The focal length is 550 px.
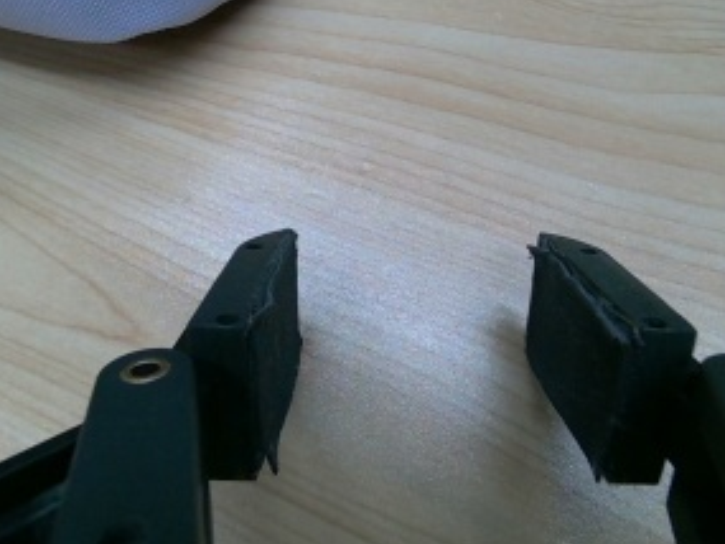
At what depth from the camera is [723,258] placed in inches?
4.59

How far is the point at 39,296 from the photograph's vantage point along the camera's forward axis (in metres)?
0.114

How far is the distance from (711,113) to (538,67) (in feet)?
0.146

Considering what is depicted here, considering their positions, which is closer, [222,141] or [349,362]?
[349,362]

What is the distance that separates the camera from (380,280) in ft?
0.377

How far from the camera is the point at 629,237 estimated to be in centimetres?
11.9

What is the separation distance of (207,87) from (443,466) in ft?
0.354

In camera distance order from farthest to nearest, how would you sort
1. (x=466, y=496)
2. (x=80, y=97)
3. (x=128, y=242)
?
1. (x=80, y=97)
2. (x=128, y=242)
3. (x=466, y=496)

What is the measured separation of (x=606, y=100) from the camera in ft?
0.457

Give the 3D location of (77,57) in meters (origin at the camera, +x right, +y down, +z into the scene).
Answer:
(-0.077, -0.058, 0.148)

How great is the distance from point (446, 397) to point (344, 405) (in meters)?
0.019

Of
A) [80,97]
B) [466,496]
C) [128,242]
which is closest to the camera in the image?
[466,496]

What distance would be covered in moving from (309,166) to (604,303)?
0.078 meters

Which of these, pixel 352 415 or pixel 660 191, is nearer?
pixel 352 415

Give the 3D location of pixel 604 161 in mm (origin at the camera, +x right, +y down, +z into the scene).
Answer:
(57, -26, 129)

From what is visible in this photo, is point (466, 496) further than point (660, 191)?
No

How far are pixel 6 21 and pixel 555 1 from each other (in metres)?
0.145

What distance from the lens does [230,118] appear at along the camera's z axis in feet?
0.449

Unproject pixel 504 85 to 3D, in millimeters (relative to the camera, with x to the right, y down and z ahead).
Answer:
(37, -49, 142)

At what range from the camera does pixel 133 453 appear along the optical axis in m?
0.053

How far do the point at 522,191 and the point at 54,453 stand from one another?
10.2 cm

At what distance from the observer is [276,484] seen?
9.6 cm

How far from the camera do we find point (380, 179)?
12.8 centimetres
